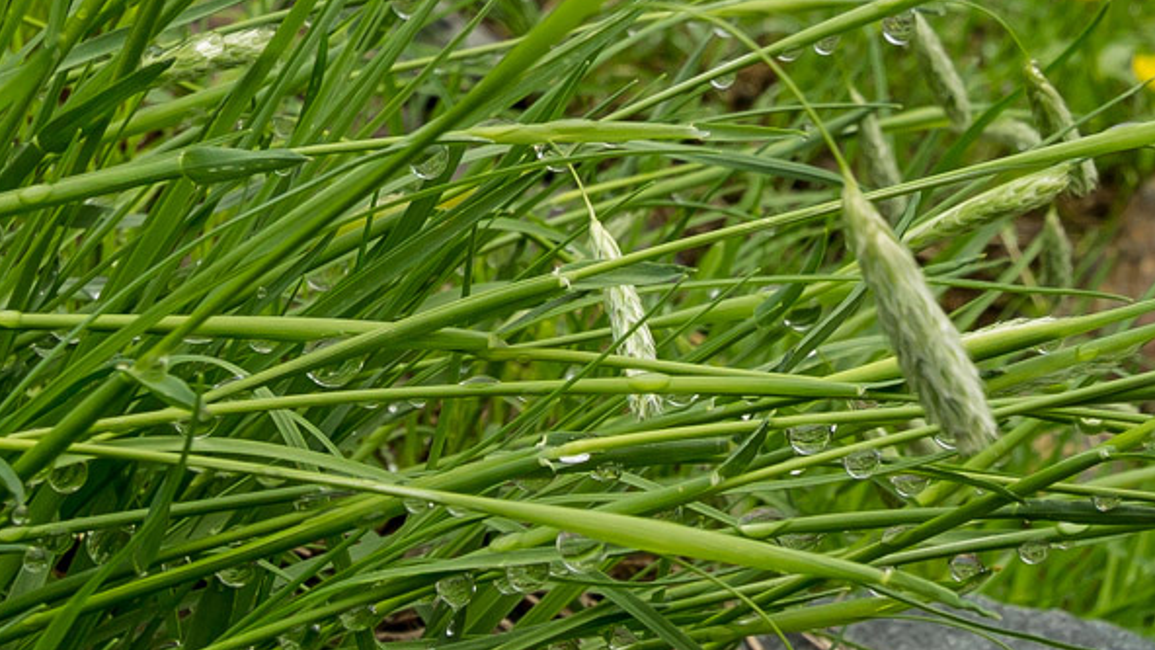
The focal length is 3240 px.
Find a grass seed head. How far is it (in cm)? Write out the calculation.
Pixel: (917, 328)
Edge pixels: (843, 188), (980, 451)
Size in pixels = √((980 − 843)² + (451 − 188)²) = 297 px
Physical size ≈ 5.6 cm
Distance = focal length × physical size ÷ size in pixels = 3240 × 5.6 ÷ 297 = 61.1 cm
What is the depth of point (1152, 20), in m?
1.478
